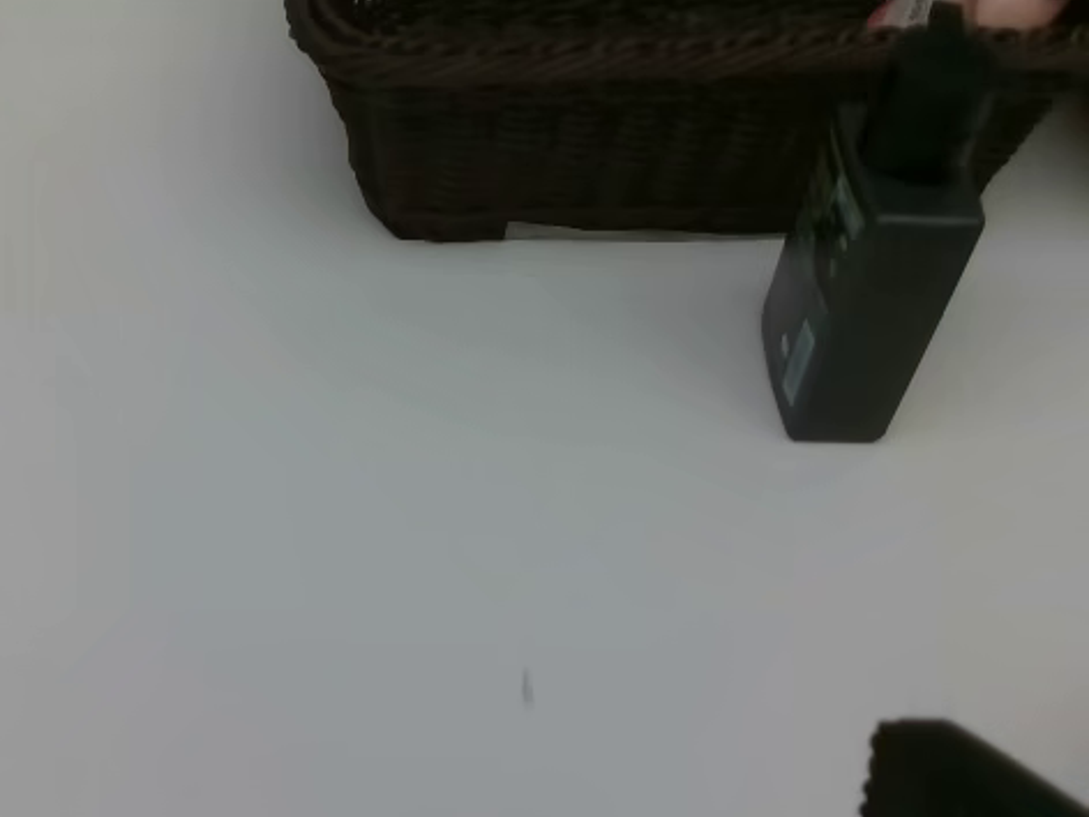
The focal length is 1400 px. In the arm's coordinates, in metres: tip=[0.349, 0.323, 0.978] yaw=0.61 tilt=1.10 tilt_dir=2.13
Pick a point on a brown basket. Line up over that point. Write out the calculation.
Brown basket: at (584, 49)
Going straight down, the gripper lands: below the picture
Gap right in the picture ~ 0.086 m
Gap up in the picture ~ 0.331 m
Picture right, in the arm's axes = (cos(yaw), sin(yaw)) = (cos(0.61), sin(0.61)) = (0.820, 0.573)
Picture up, in the arm's axes = (-sin(yaw), cos(yaw)) = (-0.573, 0.820)
Move = gap right * picture right + gap up * picture up = 0.086 * (0.820, 0.573) + 0.331 * (-0.573, 0.820) = (-0.119, 0.321) m
Target = tip + move = (0.349, 0.323) + (-0.119, 0.321) = (0.230, 0.644) m
Length of the move = sqrt((-0.119)**2 + 0.321**2) = 0.342 m
Already lined up (within 0.02 m)? 0.342 >= 0.02, so no
